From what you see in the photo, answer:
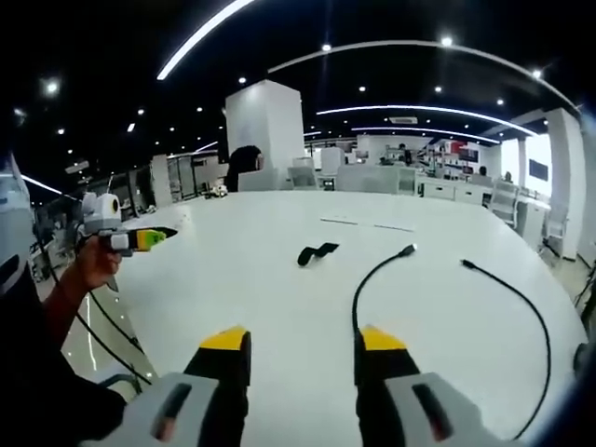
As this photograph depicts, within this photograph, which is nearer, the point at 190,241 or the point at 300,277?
the point at 300,277

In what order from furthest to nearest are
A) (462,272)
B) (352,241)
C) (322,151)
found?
(322,151) > (352,241) > (462,272)

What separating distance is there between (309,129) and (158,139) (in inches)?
185.75

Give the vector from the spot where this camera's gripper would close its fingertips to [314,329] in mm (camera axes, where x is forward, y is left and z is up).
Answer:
(85, -5, -53)

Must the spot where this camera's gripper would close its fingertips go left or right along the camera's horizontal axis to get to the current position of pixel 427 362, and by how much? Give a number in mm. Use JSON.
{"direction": "right", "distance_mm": 119}

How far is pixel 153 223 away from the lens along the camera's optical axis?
905 millimetres

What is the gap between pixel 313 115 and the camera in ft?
16.227

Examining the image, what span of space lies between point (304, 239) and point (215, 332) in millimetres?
318

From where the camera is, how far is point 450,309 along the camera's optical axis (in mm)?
196

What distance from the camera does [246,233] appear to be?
56.7 cm

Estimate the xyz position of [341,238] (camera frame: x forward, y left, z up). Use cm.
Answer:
(46.8, -10.0, -0.5)

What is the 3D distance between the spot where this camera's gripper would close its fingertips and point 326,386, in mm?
82

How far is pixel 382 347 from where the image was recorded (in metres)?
0.080

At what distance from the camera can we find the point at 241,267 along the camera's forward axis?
1.210 feet

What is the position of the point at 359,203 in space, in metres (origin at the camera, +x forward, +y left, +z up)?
(0.832, -0.266, 0.149)

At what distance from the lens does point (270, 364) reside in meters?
0.167

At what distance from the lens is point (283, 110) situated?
2863mm

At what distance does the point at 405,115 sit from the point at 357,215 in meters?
6.307

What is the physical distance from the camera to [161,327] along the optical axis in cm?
20.5

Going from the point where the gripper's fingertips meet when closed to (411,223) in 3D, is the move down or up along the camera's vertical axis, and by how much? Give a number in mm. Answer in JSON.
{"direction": "up", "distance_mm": 99}

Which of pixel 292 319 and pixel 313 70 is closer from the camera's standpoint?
pixel 292 319

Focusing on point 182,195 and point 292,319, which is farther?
point 182,195

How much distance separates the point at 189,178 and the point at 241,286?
24.386 ft

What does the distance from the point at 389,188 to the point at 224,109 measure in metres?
3.921

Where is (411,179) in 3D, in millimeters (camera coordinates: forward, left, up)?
(1926, -1279, 666)

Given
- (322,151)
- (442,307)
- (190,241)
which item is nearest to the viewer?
(442,307)

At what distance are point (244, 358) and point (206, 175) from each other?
22.707ft
